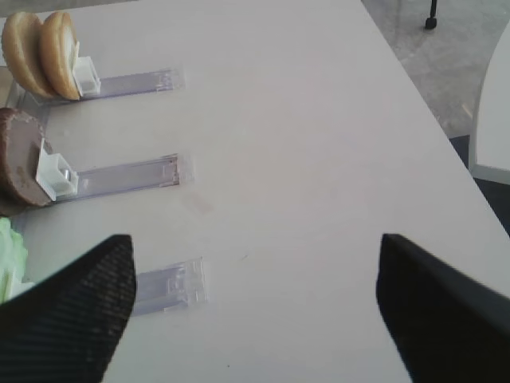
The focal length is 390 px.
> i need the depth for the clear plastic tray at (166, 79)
498 mm.
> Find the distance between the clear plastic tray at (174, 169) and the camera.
410 mm.
